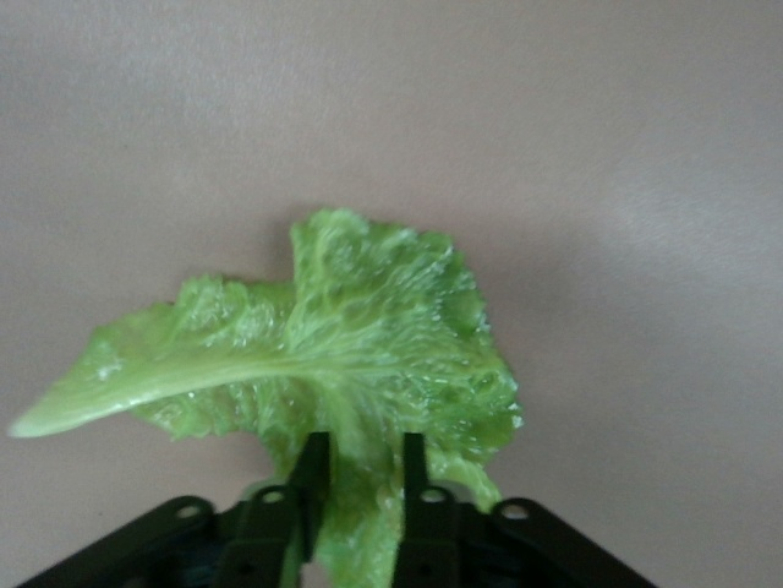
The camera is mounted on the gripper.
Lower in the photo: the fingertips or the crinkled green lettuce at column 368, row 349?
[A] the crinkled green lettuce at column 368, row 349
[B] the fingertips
B
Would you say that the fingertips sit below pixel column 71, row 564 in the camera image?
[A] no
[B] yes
A
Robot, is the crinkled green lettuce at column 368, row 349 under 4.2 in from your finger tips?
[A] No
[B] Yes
B
